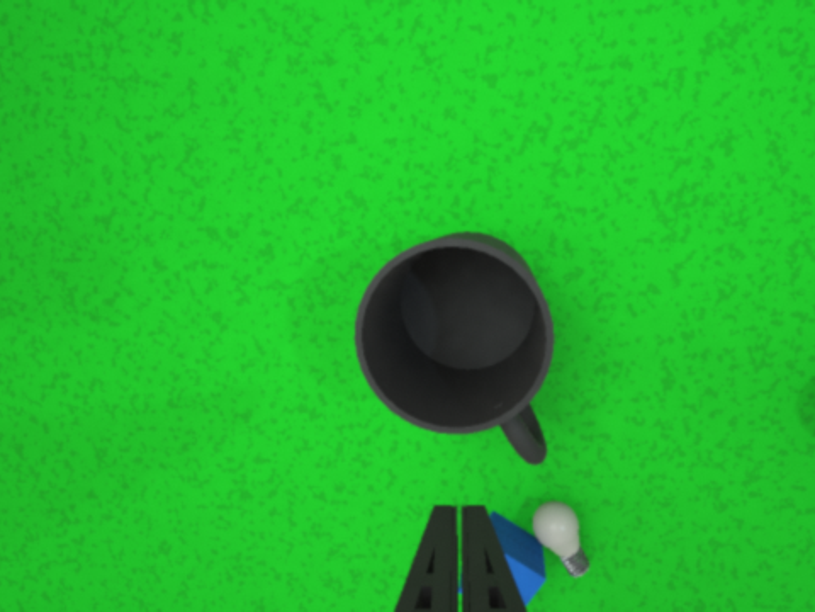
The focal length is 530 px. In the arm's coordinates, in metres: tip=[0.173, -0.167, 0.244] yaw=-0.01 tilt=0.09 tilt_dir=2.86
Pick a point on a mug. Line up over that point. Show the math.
Mug: at (459, 339)
Going straight down, the gripper lands at: (486, 343)
Error right in the image ≈ -0.015 m
Error up in the image ≈ 0.003 m
Image right, in the arm's axes = (cos(yaw), sin(yaw)) = (cos(-0.01), sin(-0.01)) = (1.000, -0.010)
Image up, in the arm's axes = (-sin(yaw), cos(yaw)) = (0.010, 1.000)
Move = error right × image right + error up × image up = -0.015 × (1.000, -0.010) + 0.003 × (0.010, 1.000) = (-0.015, 0.003) m
Goal = tip + move = (0.173, -0.167) + (-0.015, 0.003) = (0.158, -0.164) m
Distance to move = √((-0.015)² + 0.003²) = 0.015 m
Lined up before moving (within 0.02 m)? 0.015 < 0.02, so yes
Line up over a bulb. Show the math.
Bulb: at (561, 536)
Going straight down, the gripper lands at: (486, 343)
Error right in the image ≈ 0.041 m
Error up in the image ≈ -0.101 m
Image right, in the arm's axes = (cos(yaw), sin(yaw)) = (cos(-0.01), sin(-0.01)) = (1.000, -0.010)
Image up, in the arm's axes = (-sin(yaw), cos(yaw)) = (0.010, 1.000)
Move = error right × image right + error up × image up = 0.041 × (1.000, -0.010) + (-0.101) × (0.010, 1.000) = (0.040, -0.101) m
Goal = tip + move = (0.173, -0.167) + (0.040, -0.101) = (0.213, -0.268) m
Distance to move = √(0.040² + (-0.101)²) = 0.109 m
Lined up before moving (within 0.02 m)? 0.109 ≥ 0.02, so no
